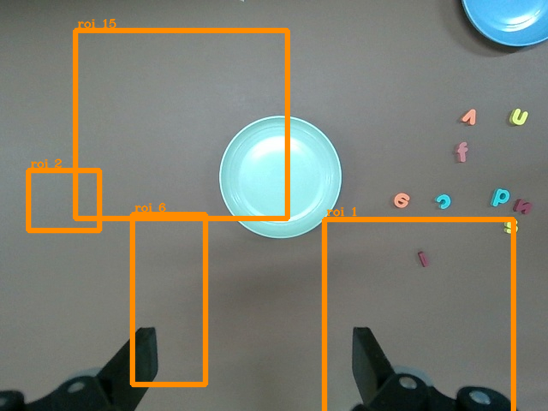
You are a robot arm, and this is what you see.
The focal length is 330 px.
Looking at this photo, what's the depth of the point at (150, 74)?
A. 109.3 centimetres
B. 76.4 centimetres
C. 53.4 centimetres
C

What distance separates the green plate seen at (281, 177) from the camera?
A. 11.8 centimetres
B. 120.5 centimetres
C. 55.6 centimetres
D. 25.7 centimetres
C

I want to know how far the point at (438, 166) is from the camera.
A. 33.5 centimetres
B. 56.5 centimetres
B

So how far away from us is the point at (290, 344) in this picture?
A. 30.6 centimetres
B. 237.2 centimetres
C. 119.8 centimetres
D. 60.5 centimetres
D

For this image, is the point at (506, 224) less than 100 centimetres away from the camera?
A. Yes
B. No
A

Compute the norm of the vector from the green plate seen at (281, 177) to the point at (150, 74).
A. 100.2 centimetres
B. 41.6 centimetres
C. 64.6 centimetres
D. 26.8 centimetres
D

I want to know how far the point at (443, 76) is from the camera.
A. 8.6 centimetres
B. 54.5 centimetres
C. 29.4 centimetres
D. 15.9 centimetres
B

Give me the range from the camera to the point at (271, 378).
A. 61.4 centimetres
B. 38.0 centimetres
A

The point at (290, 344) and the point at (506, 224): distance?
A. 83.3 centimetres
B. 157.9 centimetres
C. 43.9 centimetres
C

